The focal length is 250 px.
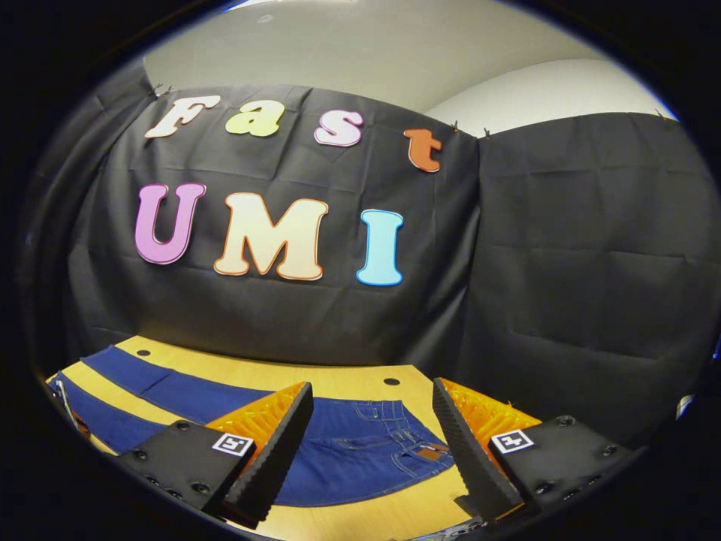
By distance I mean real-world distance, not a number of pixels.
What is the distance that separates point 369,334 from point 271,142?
878 millimetres

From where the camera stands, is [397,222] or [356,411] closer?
[356,411]

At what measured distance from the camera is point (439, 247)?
94.4 cm

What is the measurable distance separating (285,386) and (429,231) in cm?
82.9

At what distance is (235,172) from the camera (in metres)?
0.669

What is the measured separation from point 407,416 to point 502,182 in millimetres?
1130

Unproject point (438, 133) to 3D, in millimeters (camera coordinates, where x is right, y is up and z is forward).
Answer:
(386, 801, 995)

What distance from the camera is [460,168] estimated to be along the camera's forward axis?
100.9cm

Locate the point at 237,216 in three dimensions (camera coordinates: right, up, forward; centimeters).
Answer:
(-40.6, 20.4, 70.0)

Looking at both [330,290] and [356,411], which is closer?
[356,411]

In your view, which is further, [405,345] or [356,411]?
[405,345]

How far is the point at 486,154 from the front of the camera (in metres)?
1.000

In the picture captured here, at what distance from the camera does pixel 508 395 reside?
732mm

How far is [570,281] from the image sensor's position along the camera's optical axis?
620mm

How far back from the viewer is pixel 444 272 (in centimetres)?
97.8

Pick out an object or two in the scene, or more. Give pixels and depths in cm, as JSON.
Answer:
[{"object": "black cloth wall", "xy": [570, 249], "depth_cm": 62.8}, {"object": "wooden table", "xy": [269, 373], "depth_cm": 67.8}]

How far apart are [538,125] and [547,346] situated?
1132 millimetres

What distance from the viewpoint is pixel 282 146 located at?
0.720 m
